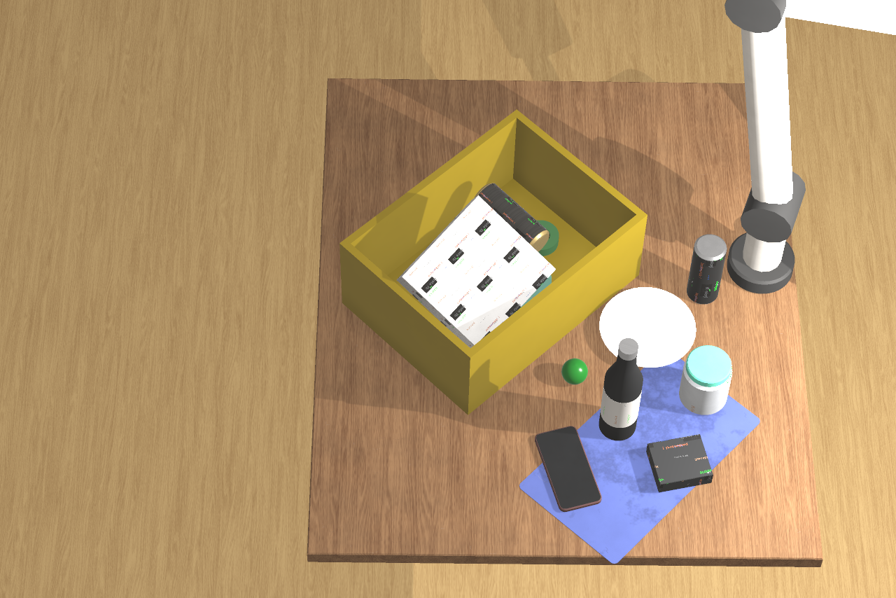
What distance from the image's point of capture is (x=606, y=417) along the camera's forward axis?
3.677m

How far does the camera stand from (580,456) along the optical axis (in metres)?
3.691

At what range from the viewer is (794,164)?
5228 millimetres

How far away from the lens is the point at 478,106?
4.101m

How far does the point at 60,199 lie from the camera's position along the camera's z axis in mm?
5143

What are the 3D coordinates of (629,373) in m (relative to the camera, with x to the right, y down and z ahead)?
(0.280, 0.115, 3.579)

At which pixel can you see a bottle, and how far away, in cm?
(621, 393), 360.2 cm

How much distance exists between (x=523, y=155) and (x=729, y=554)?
778mm

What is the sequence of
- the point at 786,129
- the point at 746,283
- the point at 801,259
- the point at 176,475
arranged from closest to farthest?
the point at 786,129 < the point at 746,283 < the point at 176,475 < the point at 801,259

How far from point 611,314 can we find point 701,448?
0.295m

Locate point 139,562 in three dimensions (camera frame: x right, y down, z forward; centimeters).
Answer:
(-61.5, 52.6, 464.1)

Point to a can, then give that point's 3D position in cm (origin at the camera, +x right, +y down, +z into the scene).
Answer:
(514, 216), at (11.0, -13.6, 381.9)

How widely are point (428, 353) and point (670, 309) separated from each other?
428mm

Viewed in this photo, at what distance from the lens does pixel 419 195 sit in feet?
12.438

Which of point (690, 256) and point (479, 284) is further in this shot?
point (690, 256)

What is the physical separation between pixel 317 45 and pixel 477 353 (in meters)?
1.947

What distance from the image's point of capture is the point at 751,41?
3.427 m

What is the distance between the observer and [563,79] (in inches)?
210.92

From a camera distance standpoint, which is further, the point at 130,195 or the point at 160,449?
the point at 130,195
